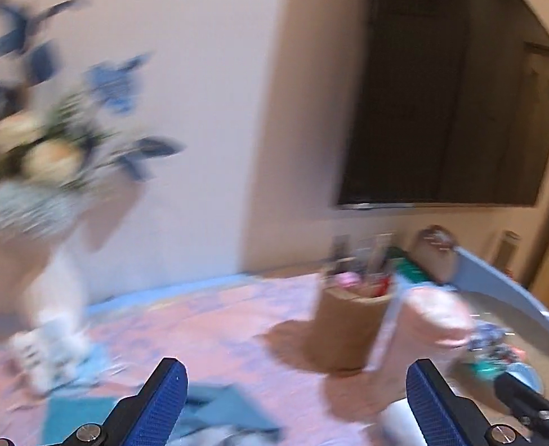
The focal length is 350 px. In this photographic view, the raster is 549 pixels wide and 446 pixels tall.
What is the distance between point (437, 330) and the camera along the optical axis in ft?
0.91

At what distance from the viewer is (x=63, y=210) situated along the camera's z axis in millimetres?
302

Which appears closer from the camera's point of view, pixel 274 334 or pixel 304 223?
pixel 274 334

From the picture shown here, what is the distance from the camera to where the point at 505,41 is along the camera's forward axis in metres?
0.54

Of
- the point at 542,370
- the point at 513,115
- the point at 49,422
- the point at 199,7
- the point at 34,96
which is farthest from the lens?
the point at 513,115

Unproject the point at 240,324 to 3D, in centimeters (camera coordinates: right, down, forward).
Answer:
(-4.8, 13.7, 45.8)

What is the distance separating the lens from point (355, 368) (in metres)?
0.39

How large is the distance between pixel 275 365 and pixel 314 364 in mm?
50

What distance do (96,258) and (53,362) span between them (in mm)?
191

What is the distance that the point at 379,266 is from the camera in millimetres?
368

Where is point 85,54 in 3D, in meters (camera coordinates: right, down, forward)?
(-0.223, -0.207, 0.332)

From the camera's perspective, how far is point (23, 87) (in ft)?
0.94

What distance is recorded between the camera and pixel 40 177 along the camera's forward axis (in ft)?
0.91

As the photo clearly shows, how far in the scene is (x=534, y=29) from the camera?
581 millimetres

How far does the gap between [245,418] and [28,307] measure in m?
0.28

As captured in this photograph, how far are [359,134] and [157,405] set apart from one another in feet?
1.47

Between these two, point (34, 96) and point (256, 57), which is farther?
point (256, 57)

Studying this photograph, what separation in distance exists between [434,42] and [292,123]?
27.1cm

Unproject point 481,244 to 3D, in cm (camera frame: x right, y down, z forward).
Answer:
(74.7, 5.8, 109.5)

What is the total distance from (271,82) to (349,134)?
136 millimetres

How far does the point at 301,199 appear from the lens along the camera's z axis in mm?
600

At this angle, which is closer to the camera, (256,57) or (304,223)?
(256,57)

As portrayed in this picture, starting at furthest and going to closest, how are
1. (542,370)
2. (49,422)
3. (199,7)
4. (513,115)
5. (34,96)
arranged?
(513,115), (542,370), (199,7), (34,96), (49,422)
